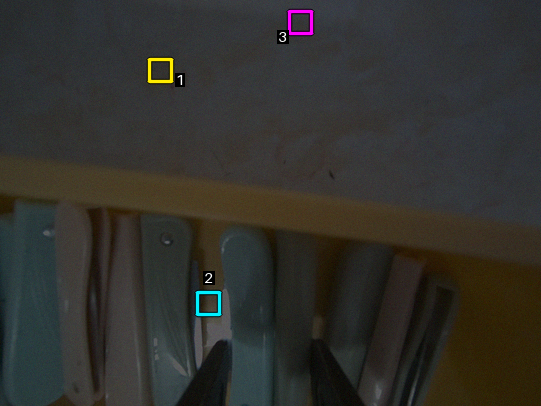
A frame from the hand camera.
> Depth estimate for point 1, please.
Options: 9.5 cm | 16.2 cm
9.5 cm
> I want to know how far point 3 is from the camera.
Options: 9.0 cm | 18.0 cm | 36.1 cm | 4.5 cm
9.0 cm
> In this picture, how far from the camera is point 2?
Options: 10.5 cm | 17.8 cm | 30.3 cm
10.5 cm
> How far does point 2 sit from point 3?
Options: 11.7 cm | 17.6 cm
11.7 cm
